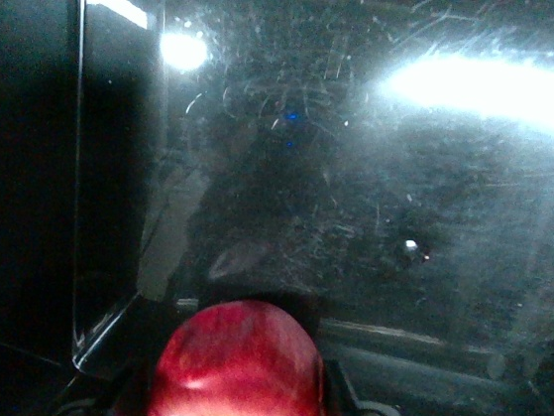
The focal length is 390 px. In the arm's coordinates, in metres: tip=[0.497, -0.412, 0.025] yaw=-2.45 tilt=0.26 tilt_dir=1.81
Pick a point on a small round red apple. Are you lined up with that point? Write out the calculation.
Small round red apple: pixel (234, 392)
Where the gripper would land: (233, 387)
Error right in the picture ≈ 0.007 m
Error up in the picture ≈ 0.028 m
Picture right, in the arm's axes = (cos(yaw), sin(yaw)) = (cos(-2.45), sin(-2.45)) = (-0.770, -0.638)
Picture up, in the arm's axes = (-sin(yaw), cos(yaw)) = (0.638, -0.770)
Move = error right × picture right + error up × picture up = 0.007 × (-0.770, -0.638) + 0.028 × (0.638, -0.770) = (0.012, -0.026) m
Target = tip + move = (0.497, -0.412) + (0.012, -0.026) = (0.509, -0.438) m
Length of the move = √(0.012² + (-0.026)²) = 0.029 m
Lined up (within 0.02 m)? 0.029 ≥ 0.02, so no
